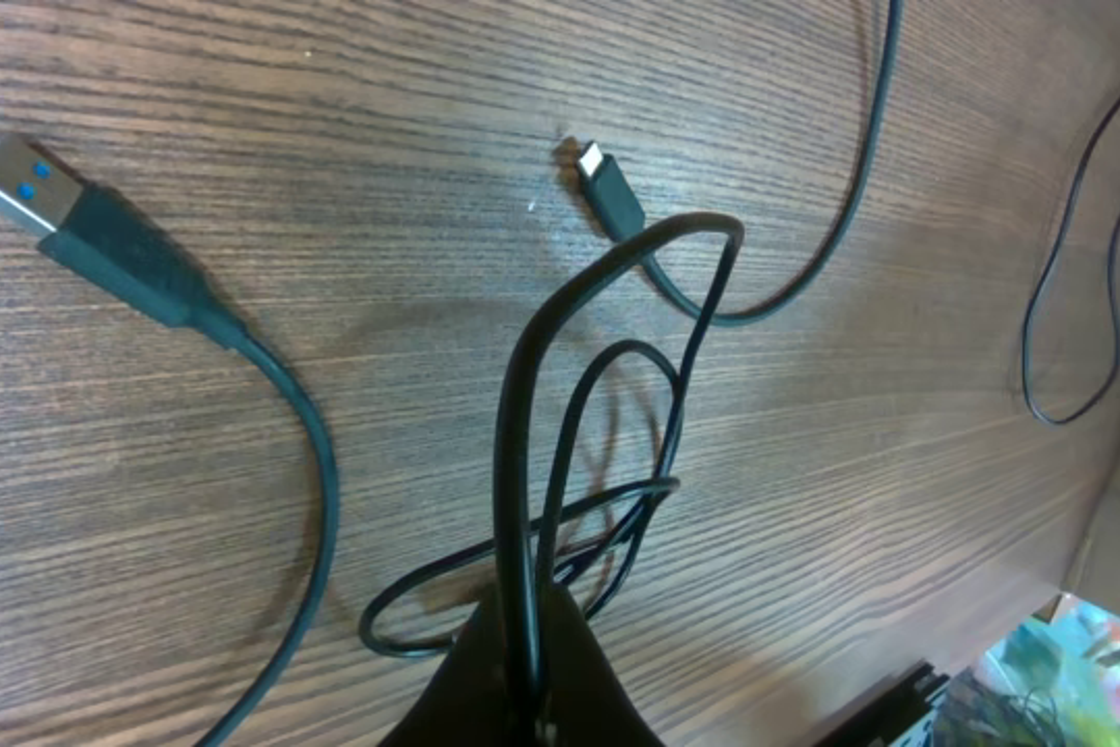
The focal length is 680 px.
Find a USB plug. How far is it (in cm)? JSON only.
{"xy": [90, 229], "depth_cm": 11.2}
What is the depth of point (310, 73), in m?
0.134
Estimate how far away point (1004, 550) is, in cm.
58.0
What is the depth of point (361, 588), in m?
0.184
